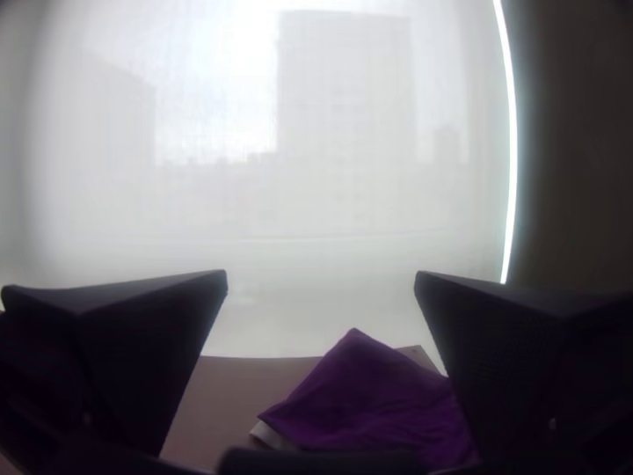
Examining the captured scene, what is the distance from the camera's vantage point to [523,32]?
1.595 ft

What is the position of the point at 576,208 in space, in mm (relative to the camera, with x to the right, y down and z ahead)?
(559, -43, 470)

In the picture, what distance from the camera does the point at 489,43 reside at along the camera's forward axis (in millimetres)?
565

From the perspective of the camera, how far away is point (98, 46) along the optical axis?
50.4 cm

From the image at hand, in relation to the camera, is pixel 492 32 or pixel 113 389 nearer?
pixel 113 389

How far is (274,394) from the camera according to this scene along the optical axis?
0.464 metres

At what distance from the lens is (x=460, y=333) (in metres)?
0.075

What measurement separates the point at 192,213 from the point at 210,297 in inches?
22.87

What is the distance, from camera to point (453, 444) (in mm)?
259

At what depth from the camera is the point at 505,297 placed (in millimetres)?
58

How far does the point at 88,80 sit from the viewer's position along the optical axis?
523mm

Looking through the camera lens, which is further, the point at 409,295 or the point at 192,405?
the point at 409,295

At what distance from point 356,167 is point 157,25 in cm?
59.4

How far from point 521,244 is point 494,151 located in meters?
0.254

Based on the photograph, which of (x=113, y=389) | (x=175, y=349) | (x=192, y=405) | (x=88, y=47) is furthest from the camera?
(x=88, y=47)

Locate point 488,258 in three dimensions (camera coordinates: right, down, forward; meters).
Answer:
(0.447, 0.065, 0.699)

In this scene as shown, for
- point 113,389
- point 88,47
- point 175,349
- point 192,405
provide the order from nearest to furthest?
point 113,389
point 175,349
point 192,405
point 88,47

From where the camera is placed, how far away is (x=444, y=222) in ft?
2.188

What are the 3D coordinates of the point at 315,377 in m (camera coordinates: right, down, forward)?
(-0.003, 0.191, 0.380)

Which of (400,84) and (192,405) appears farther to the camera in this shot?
(400,84)

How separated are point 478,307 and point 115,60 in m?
0.827

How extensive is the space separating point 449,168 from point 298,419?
1.949ft

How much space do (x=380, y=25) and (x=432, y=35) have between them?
13.4 centimetres
